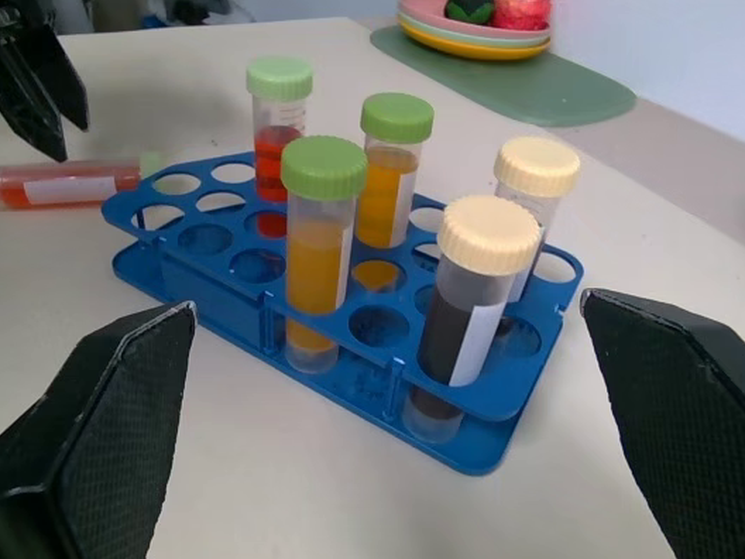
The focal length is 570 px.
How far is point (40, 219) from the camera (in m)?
0.362
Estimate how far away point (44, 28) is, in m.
0.339
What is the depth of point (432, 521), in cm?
23.2
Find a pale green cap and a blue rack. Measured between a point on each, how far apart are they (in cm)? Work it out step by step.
Pale green cap: pixel (277, 78), depth: about 28.5 cm
Blue rack: pixel (210, 259), depth: about 28.1 cm
Offset across the image: about 9.7 cm
Depth offset = 28.5 - 28.1 = 0.4 cm
Distance = sqrt(offset across the image^2 + depth offset^2) = sqrt(9.7^2 + 0.4^2) = 9.7 cm
